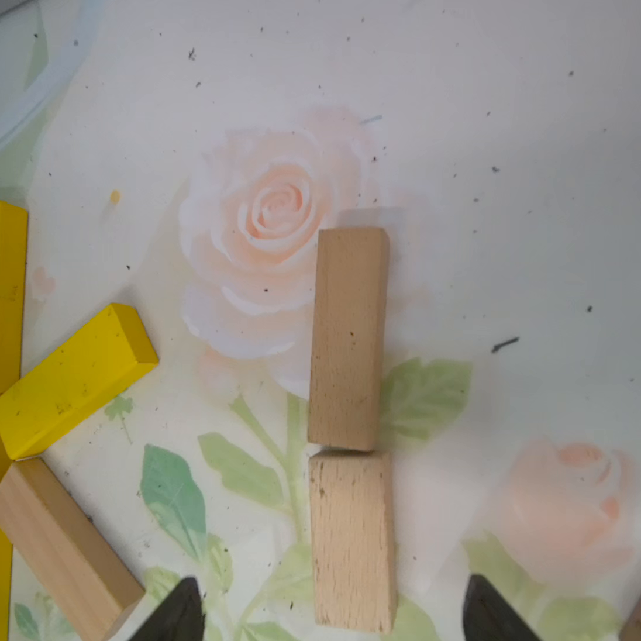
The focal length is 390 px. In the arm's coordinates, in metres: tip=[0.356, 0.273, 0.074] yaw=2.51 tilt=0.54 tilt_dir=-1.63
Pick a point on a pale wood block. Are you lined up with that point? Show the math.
Pale wood block: at (351, 478)
Going straight down, the gripper lands at: (376, 512)
Error right in the picture ≈ -0.010 m
Error up in the picture ≈ 0.010 m
Picture right, in the arm's axes = (cos(yaw), sin(yaw)) = (cos(2.51), sin(2.51)) = (-0.807, 0.590)
Picture up, in the arm's axes = (-sin(yaw), cos(yaw)) = (-0.590, -0.807)
Move = error right · picture right + error up · picture up = -0.010 · (-0.807, 0.590) + 0.010 · (-0.590, -0.807) = (0.002, -0.014) m
Goal = tip + move = (0.356, 0.273) + (0.002, -0.014) = (0.358, 0.259) m
Length of the move = √(0.002² + (-0.014)²) = 0.014 m
Lined up (within 0.02 m)? 0.014 < 0.02, so yes
